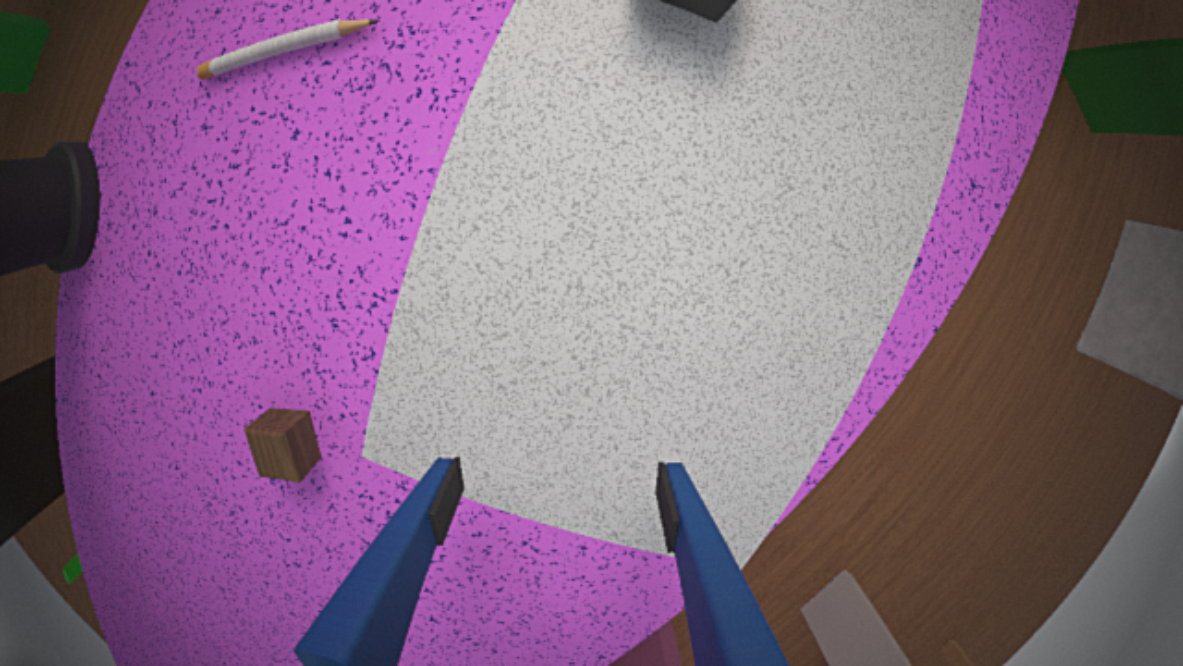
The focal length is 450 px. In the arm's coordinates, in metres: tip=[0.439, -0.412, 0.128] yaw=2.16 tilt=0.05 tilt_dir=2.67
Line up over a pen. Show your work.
Pen: pixel (281, 45)
Where the gripper would land: (560, 415)
Gap right in the image: about -0.130 m
Gap up in the image: about 0.177 m
Image right, in the arm's axes = (cos(yaw), sin(yaw)) = (cos(2.16), sin(2.16)) = (-0.556, 0.831)
Image up, in the arm's axes = (-sin(yaw), cos(yaw)) = (-0.831, -0.556)
Move = gap right * image right + gap up * image up = -0.130 * (-0.556, 0.831) + 0.177 * (-0.831, -0.556) = (-0.075, -0.206) m
Target = tip + move = (0.439, -0.412) + (-0.075, -0.206) = (0.364, -0.618) m
Distance to move = sqrt((-0.075)^2 + (-0.206)^2) = 0.219 m
Already lined up (within 0.02 m)? 0.219 >= 0.02, so no
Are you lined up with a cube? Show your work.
Cube: pixel (283, 444)
Where the gripper would land: (560, 415)
Gap right in the image: about -0.132 m
Gap up in the image: about -0.008 m
Image right, in the arm's axes = (cos(yaw), sin(yaw)) = (cos(2.16), sin(2.16)) = (-0.556, 0.831)
Image up, in the arm's axes = (-sin(yaw), cos(yaw)) = (-0.831, -0.556)
Move = gap right * image right + gap up * image up = -0.132 * (-0.556, 0.831) + (-0.008) * (-0.831, -0.556) = (0.080, -0.105) m
Target = tip + move = (0.439, -0.412) + (0.080, -0.105) = (0.519, -0.517) m
Distance to move = sqrt(0.080^2 + (-0.105)^2) = 0.132 m
Lined up (within 0.02 m)? 0.132 >= 0.02, so no
